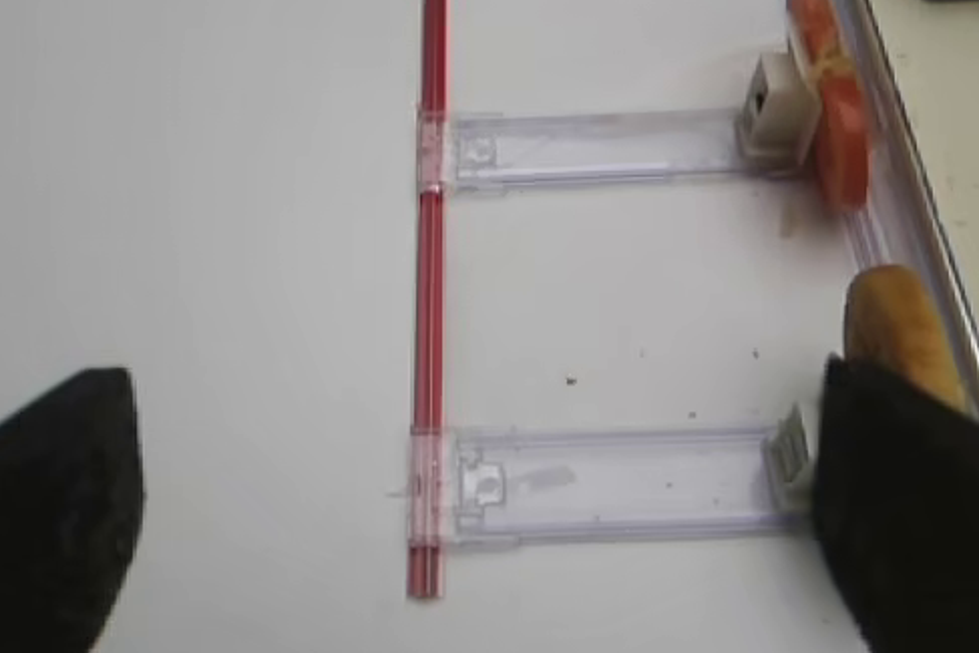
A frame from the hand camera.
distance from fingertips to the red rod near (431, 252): 0.262 metres
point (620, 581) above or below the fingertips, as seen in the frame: below
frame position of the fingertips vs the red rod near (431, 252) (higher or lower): lower
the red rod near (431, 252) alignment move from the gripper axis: left by 0.015 metres; down by 0.086 metres
